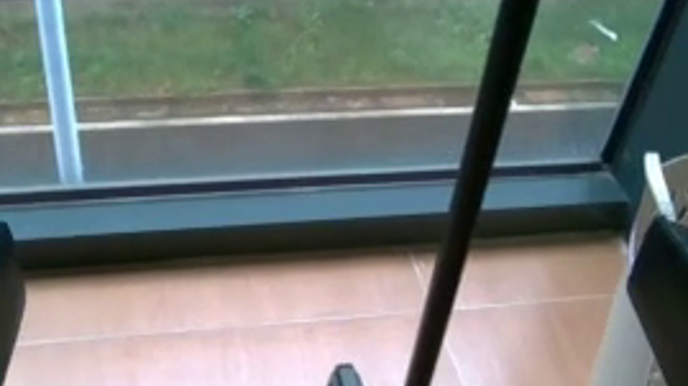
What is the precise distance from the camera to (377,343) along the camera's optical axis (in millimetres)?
1095

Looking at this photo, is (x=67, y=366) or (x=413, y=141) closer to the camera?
(x=67, y=366)

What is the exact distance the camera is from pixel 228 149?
3.846 feet

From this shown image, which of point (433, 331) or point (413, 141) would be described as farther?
point (413, 141)

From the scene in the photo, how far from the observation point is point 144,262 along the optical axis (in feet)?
3.774

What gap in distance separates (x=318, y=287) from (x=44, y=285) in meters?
0.376

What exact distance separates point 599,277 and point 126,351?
0.692 metres

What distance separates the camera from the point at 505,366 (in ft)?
3.580

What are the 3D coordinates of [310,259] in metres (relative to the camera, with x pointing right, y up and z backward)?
(-0.051, -0.096, -1.202)

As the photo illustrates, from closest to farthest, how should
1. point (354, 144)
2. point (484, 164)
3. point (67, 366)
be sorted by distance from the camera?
point (484, 164) → point (67, 366) → point (354, 144)

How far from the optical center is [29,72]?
1.039 m

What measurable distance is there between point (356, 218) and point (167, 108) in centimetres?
30.1

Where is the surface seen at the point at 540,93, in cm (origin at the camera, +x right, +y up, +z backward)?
(27.9, 14.1, -124.9)

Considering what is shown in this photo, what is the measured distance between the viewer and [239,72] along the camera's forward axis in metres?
1.109

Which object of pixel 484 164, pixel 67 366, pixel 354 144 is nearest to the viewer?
pixel 484 164

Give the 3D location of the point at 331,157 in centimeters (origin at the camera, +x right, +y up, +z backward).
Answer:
(-2.2, 5.1, -122.4)

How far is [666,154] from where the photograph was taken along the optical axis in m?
1.231

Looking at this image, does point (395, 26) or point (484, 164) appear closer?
point (484, 164)

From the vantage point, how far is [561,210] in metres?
1.277

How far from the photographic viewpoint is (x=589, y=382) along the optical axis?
1084 millimetres

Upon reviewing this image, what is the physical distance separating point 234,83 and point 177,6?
0.420 ft

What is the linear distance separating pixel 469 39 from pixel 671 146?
1.068 feet

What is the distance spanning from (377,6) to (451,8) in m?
0.102
